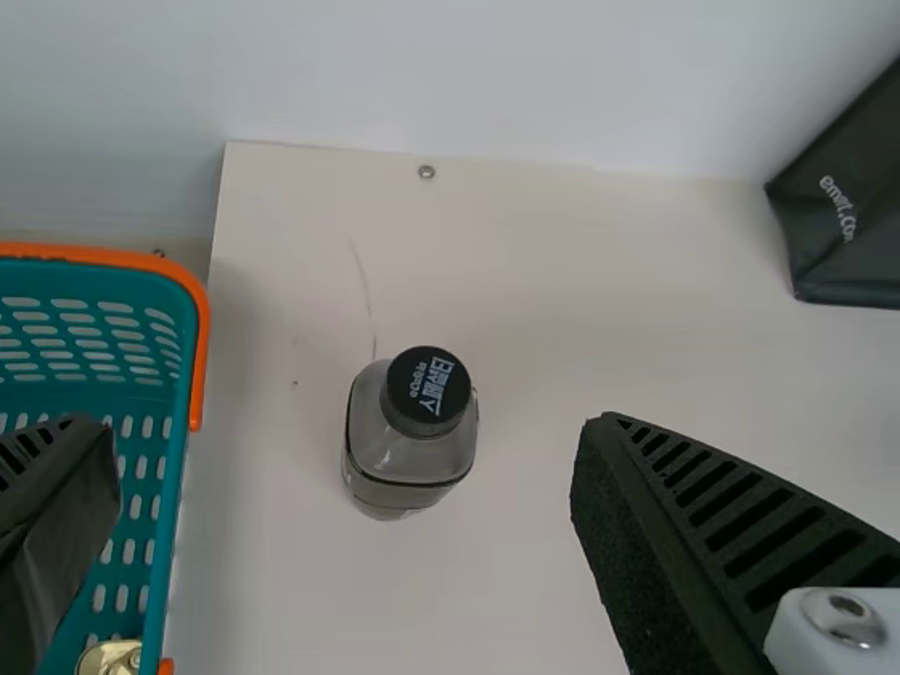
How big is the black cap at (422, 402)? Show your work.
Actual size ≈ 4.2 cm
Endpoints: (412, 435), (441, 348)
Size in pixels = √((441 - 412)² + (435 - 348)²) = 92 px
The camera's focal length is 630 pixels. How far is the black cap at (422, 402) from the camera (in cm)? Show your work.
Distance from the camera = focal length × actual size / size in pixels = 630 × 4.2 / 92 = 28.8 cm
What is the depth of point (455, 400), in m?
0.28
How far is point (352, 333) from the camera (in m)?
0.47
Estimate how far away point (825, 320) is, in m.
0.53
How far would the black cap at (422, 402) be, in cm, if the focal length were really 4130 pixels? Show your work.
Distance from the camera = focal length × actual size / size in pixels = 4130 × 4.2 / 92 = 188.5 cm
